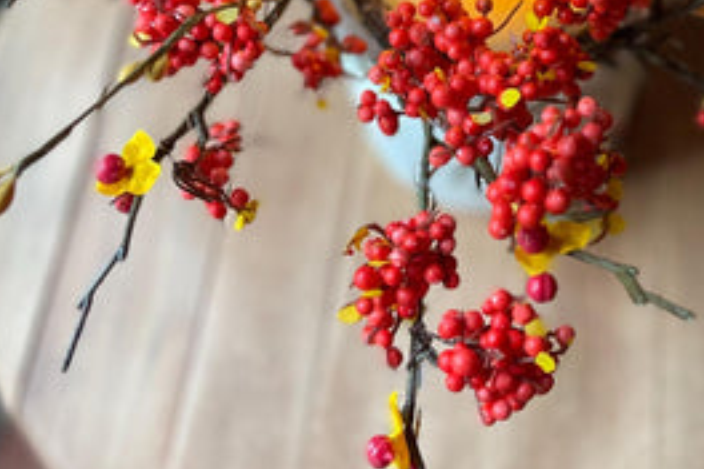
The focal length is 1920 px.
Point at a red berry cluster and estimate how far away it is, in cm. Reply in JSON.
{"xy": [465, 73], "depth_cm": 56.8}
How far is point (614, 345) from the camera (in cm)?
82.1
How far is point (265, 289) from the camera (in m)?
0.835
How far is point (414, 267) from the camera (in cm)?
56.6
